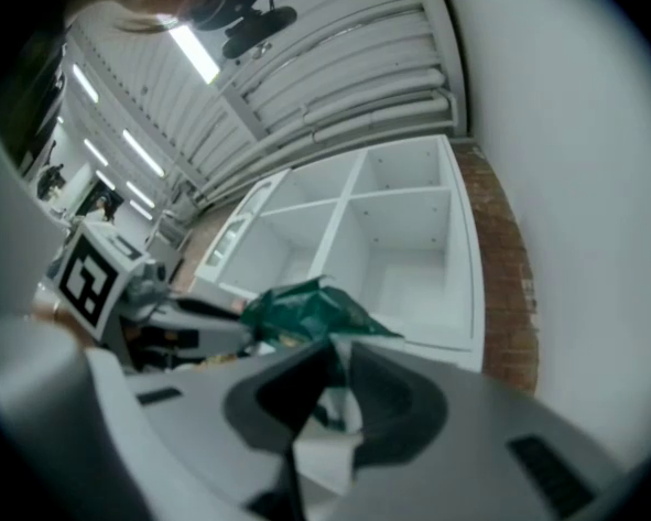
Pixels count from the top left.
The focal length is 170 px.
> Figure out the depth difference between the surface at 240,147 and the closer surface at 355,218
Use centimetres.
139.1 cm
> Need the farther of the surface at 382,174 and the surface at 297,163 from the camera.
the surface at 297,163
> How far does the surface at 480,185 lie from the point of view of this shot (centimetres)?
58.2 cm
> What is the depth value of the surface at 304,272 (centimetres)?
70.6 cm
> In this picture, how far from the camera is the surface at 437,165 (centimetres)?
49.2 cm
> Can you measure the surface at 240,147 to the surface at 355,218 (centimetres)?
231.9 cm
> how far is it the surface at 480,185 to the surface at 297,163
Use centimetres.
143.3 cm
